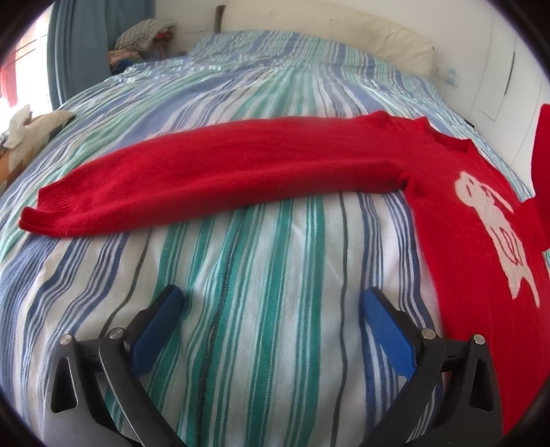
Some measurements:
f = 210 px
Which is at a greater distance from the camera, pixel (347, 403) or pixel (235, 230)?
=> pixel (235, 230)
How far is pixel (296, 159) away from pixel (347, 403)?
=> about 15.2 cm
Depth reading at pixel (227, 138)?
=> about 15.8 cm
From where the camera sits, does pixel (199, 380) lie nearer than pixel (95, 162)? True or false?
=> true
